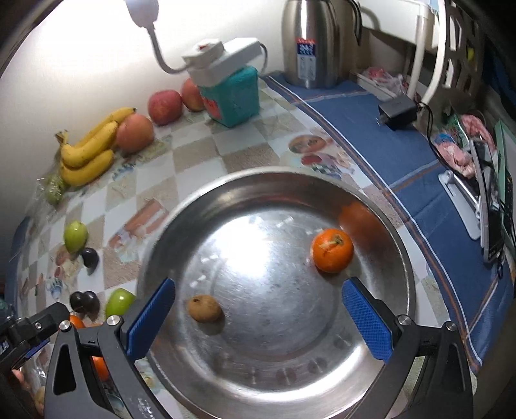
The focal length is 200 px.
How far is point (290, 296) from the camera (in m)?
0.16
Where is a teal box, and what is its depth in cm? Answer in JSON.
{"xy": [232, 102], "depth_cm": 25.0}
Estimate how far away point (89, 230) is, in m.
0.23
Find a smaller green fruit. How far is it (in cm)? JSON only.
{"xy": [119, 301], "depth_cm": 14.1}
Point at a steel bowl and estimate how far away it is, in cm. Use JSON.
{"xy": [285, 351], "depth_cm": 13.8}
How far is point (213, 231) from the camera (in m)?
0.20
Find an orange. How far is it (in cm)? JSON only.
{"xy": [332, 246], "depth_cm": 14.6}
